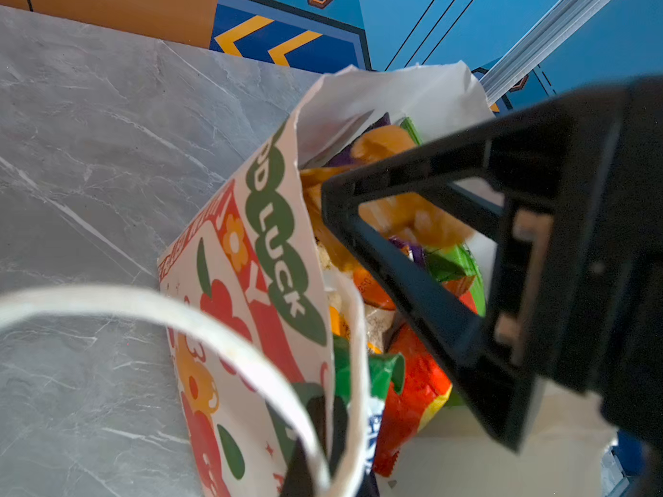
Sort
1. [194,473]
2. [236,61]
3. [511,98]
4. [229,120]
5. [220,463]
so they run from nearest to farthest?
[220,463] < [194,473] < [229,120] < [236,61] < [511,98]

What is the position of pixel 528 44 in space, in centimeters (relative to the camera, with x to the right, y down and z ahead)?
(39.2, -38.1, 63.2)

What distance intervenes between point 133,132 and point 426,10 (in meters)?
0.48

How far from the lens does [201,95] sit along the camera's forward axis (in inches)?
16.44

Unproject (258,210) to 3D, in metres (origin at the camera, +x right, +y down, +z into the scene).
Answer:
(-0.025, -0.013, 0.110)

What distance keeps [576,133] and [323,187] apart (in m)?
0.07

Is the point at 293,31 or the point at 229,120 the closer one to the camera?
the point at 229,120

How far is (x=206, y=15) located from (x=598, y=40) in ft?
2.19

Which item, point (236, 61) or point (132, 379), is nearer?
point (132, 379)

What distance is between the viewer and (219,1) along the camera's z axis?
417 mm

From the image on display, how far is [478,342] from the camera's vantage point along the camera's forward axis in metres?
0.07

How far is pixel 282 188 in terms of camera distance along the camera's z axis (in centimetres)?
9.9

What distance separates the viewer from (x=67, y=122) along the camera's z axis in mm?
327

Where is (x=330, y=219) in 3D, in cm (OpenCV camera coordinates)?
(-0.1, -1.0, 11.1)

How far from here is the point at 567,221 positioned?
0.174ft

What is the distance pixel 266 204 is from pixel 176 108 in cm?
36.7

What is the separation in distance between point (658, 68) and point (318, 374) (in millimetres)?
741

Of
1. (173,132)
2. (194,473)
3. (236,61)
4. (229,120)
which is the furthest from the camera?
(236,61)

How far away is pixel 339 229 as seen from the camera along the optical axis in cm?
11.0

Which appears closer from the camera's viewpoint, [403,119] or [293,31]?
[403,119]

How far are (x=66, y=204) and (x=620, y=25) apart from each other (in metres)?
0.85

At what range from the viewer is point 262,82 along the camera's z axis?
18.79 inches

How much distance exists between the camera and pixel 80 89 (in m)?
0.35
